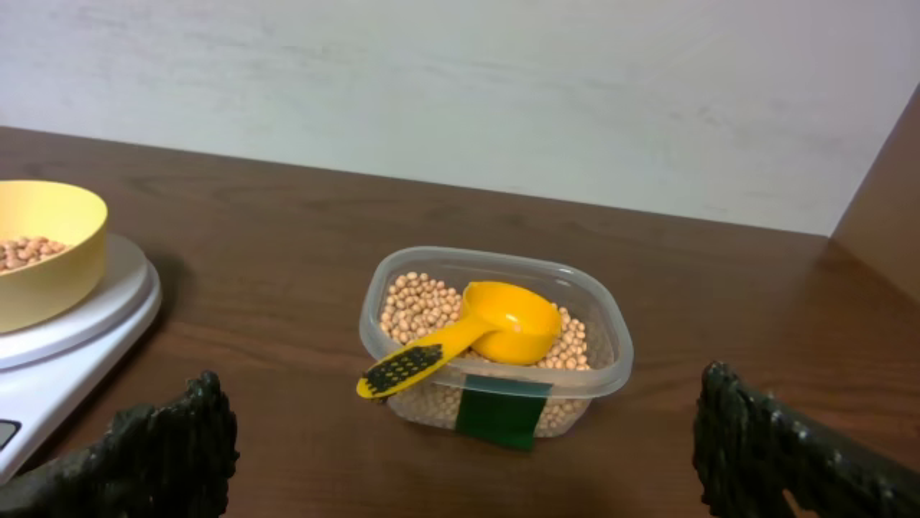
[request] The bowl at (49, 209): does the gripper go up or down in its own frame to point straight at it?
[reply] Down
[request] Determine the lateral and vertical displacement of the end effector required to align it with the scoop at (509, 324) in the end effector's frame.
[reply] Right: 0.032 m / down: 0.084 m
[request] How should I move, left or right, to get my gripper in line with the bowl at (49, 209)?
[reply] Left
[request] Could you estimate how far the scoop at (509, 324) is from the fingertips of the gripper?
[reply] 0.192 m
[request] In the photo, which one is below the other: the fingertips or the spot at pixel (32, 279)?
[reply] The fingertips
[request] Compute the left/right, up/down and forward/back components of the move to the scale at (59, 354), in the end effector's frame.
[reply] Left: 0.232 m / down: 0.093 m / forward: 0.148 m
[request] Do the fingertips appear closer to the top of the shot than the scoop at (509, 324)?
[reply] No
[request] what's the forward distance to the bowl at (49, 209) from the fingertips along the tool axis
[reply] 0.221 m
